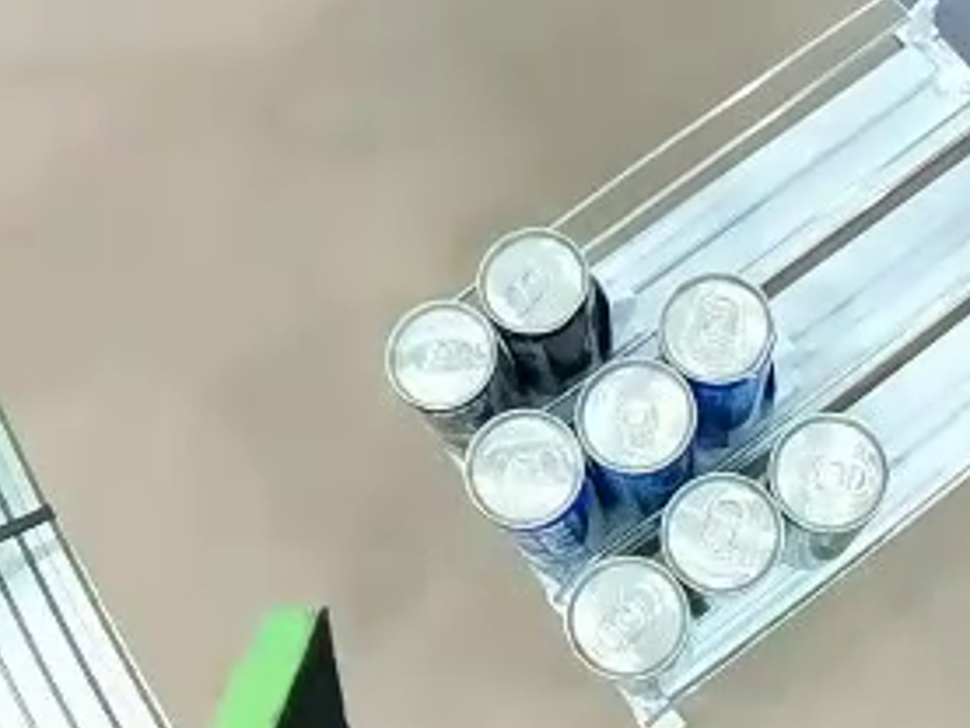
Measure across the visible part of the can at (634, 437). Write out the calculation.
Physical size ≈ 4.6 cm
Edge pixels: (583, 437), (691, 437)
Size in the image = 691 - 583 = 108 px
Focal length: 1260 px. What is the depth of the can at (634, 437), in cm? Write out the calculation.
Distance = focal length * physical size / size in the image = 1260 * 4.6 / 108 = 53.7 cm
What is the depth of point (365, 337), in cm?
70.3
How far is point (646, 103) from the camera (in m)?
0.741
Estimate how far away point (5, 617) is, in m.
0.789
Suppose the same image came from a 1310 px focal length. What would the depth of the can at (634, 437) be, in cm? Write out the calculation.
Distance = focal length * physical size / size in the image = 1310 * 4.6 / 108 = 55.8 cm
